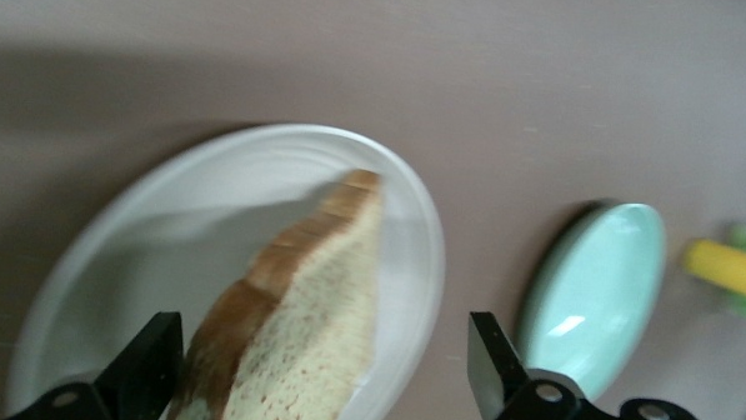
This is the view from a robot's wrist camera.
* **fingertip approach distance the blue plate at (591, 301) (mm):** 291
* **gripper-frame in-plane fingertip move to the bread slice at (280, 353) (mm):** left: 14, down: 3
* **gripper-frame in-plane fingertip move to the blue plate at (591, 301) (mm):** right: 236, down: 120
